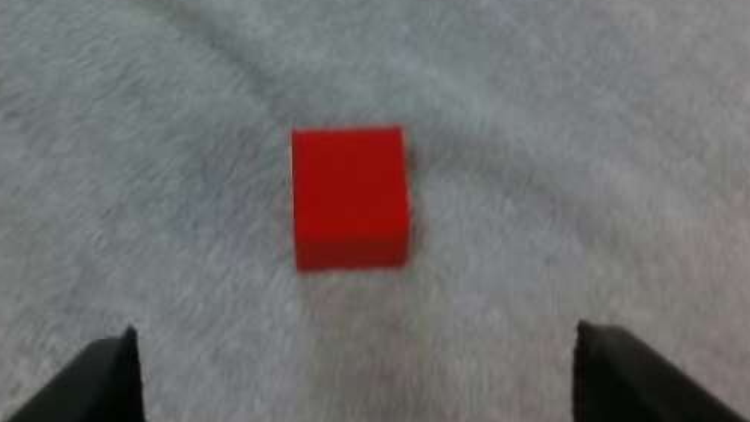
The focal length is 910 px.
How far does the red cube lie from the point of view of this shot in cm?
30.8
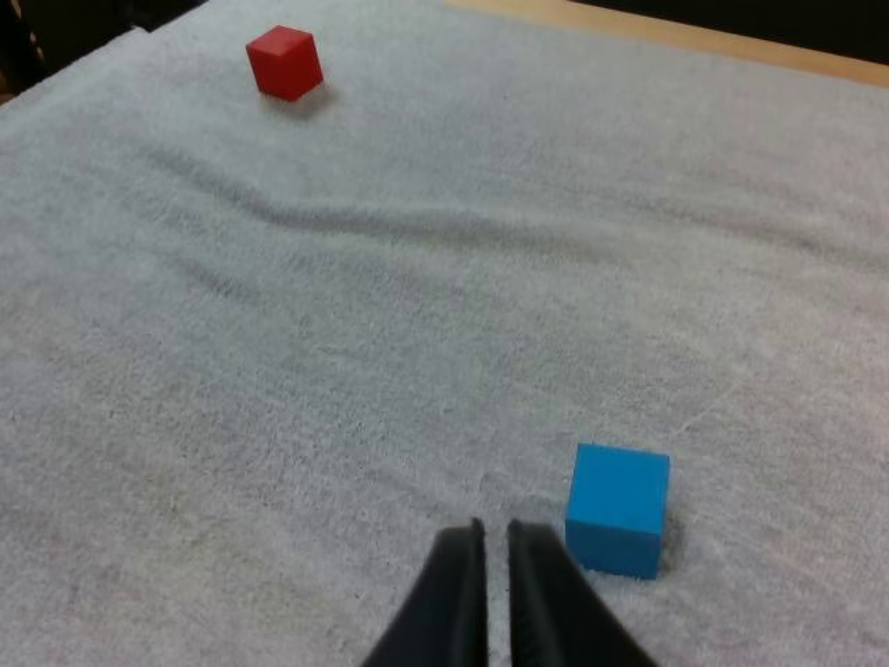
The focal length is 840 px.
How far does the small blue cube near column 618, row 485 lie from the point of view of this shot in cm?
36.2
